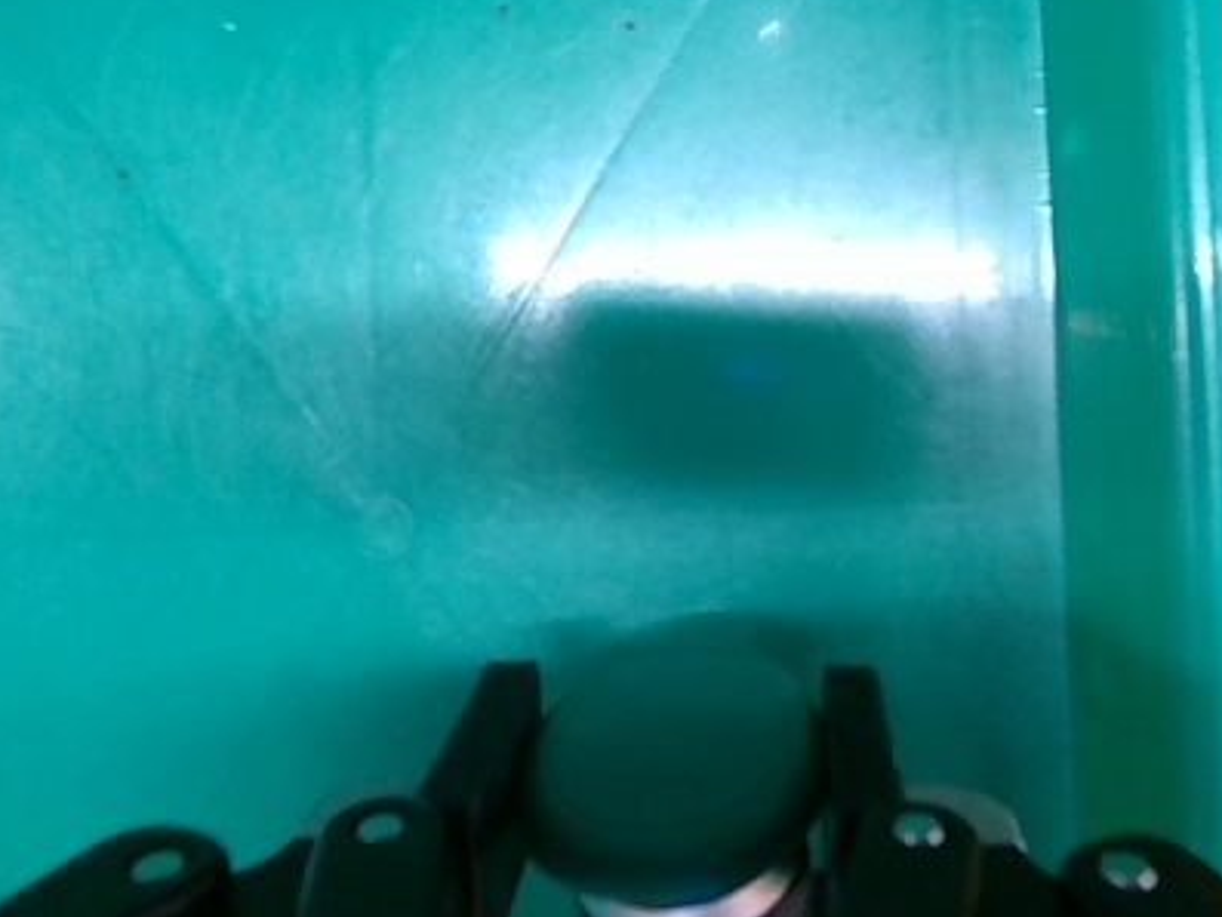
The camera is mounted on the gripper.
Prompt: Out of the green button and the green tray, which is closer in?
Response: The green button

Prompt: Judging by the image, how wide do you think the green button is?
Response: 3.2cm

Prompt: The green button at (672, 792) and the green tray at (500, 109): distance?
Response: 10.6cm

